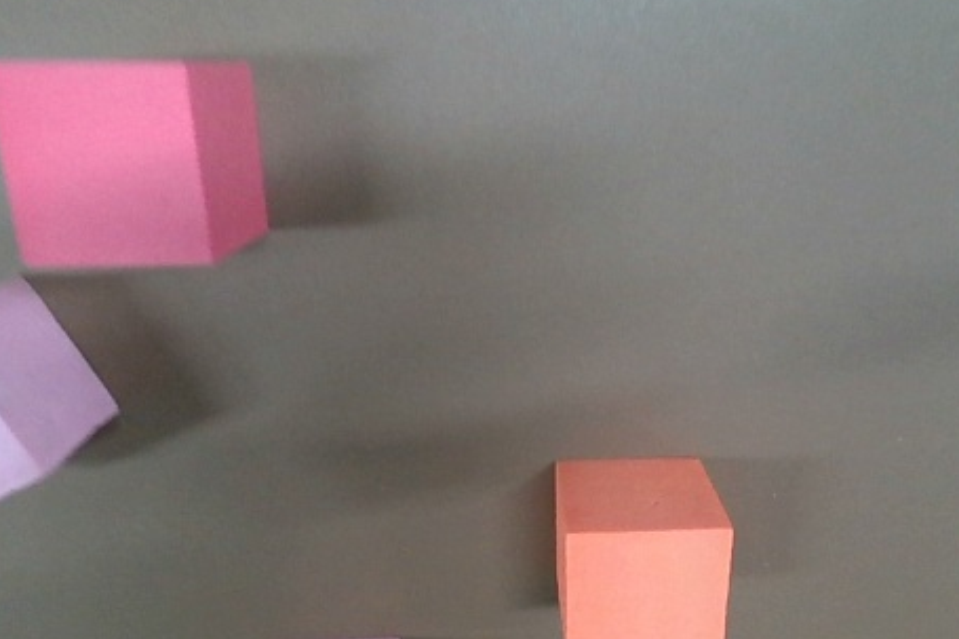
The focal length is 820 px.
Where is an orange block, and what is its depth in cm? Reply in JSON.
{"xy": [641, 526], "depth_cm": 30.3}
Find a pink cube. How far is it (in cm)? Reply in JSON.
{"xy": [131, 157], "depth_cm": 24.1}
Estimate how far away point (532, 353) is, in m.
0.33
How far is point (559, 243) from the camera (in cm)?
31.6
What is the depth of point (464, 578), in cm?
37.1
